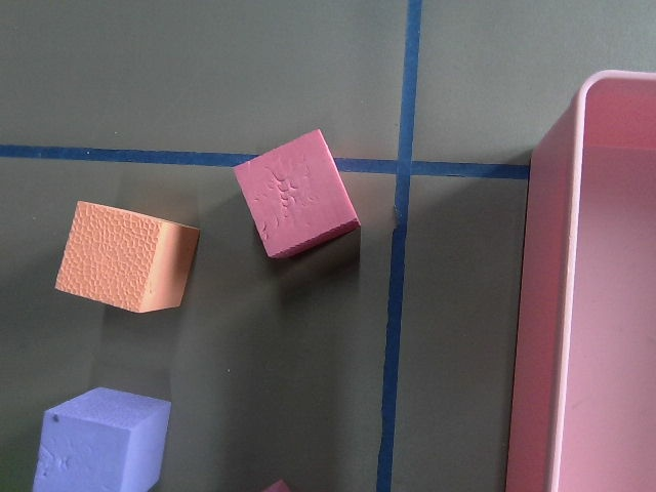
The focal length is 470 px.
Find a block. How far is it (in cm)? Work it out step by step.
Position in the image: (292, 187)
Endpoints: (251, 214), (339, 178)
Size in pixels = sqrt((339 - 251)**2 + (214 - 178)**2) = 95 px
Real size ~ 5.9 cm
Depth = focal length * real size / size in pixels = 470 * 5.9 / 95 = 29.2 cm
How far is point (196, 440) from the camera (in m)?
0.354
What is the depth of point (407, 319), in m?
0.340
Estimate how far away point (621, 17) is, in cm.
33.2
